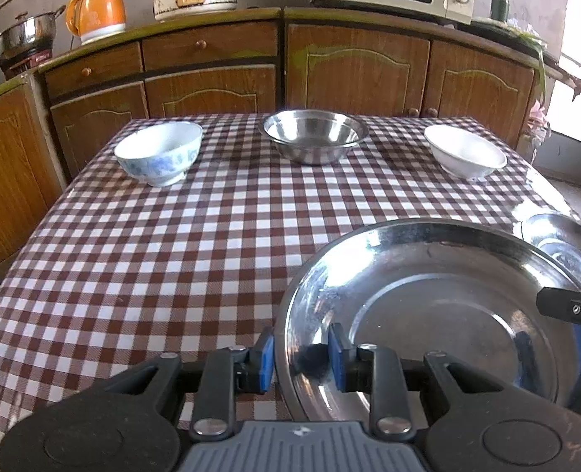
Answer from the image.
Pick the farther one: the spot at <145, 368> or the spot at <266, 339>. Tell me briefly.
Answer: The spot at <266, 339>.
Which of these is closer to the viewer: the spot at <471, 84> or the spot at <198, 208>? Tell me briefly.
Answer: It looks like the spot at <198, 208> is nearer.
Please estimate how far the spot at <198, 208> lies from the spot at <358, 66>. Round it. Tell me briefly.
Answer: That's roughly 59 centimetres.
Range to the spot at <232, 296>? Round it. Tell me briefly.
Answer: Roughly 27 centimetres from the viewpoint.
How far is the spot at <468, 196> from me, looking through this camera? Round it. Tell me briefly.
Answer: I'd estimate 41 centimetres.
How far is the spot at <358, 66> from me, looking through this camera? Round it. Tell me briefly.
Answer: About 70 centimetres.
